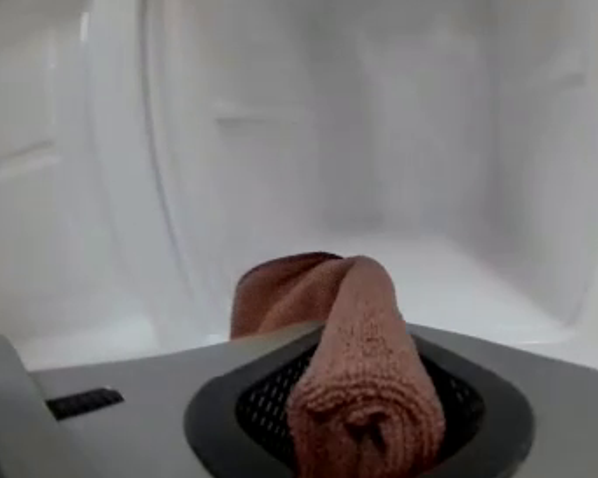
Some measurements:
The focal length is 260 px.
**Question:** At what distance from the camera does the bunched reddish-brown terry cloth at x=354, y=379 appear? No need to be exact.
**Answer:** 6 centimeters

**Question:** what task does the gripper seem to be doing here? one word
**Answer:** Cleaning

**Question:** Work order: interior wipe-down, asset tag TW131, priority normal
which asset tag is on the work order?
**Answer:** The asset tag is TW131.

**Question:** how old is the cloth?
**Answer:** Can't tell from the photo.

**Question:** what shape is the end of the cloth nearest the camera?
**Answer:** It's a rounded, spiral-like roll.

